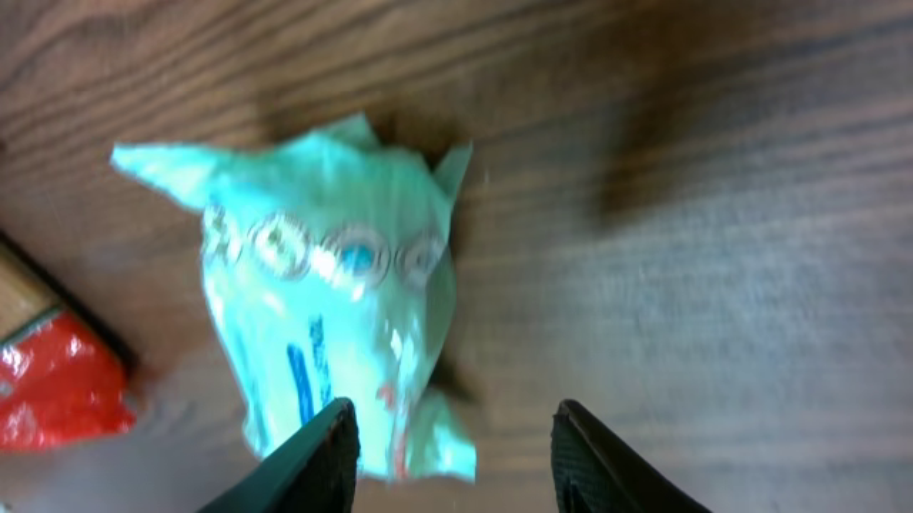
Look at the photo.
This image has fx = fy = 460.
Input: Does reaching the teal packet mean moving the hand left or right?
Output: left
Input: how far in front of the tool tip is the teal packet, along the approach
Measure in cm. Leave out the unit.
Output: 1.4
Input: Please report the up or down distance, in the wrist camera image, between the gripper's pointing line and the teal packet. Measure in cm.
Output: 2.3 up
